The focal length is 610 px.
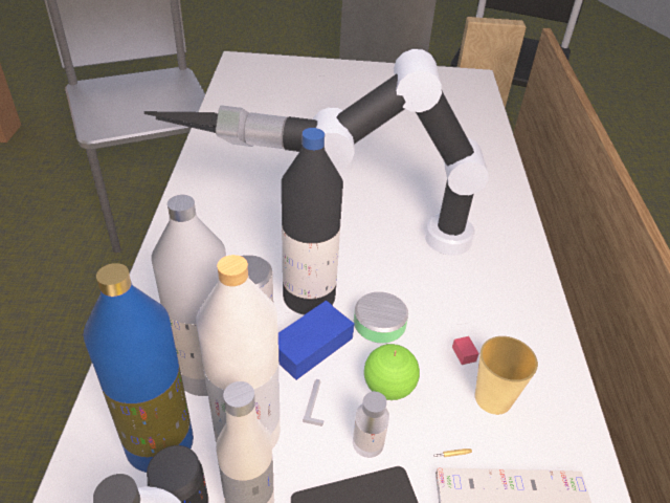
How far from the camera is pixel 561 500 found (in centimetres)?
75.6

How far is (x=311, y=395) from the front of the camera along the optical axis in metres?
0.861

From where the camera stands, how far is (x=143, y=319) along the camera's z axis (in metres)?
0.622

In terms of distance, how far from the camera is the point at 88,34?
2044 millimetres

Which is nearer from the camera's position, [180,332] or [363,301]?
[180,332]

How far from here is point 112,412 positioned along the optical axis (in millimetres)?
700

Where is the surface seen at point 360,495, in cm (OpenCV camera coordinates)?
(3.2, 30.3, 75.7)

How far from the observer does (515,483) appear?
30.32 inches

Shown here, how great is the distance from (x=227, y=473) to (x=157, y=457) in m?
0.094

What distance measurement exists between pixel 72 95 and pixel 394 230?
4.711 ft

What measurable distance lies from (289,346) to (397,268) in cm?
27.9

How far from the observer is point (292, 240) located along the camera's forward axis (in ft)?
2.905

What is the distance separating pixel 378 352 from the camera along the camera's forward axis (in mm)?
848

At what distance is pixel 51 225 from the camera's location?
2.267 metres

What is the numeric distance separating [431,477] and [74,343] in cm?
142.5

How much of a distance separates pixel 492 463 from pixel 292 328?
337mm

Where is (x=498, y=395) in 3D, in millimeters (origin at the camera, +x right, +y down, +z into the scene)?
(222, 195, 820)

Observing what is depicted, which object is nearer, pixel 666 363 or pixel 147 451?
pixel 147 451

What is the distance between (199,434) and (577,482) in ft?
1.631

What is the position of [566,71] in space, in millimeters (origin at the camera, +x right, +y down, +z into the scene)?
(544, -421, 1418)
